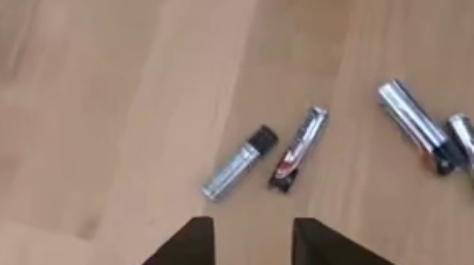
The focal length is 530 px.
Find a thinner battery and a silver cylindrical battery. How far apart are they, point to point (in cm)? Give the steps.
Thinner battery: at (287, 169), depth ≈ 24.2 cm
Silver cylindrical battery: at (263, 139), depth ≈ 25.1 cm
Offset in the image plane ≈ 1.7 cm
Depth offset = 25.1 - 24.2 = 0.9 cm
Total distance = √(offset in the image plane² + depth offset²) = √(1.7² + 0.9²) = 1.9 cm
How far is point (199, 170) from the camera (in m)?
0.254
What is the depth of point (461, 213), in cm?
23.9
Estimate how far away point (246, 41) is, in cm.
26.3
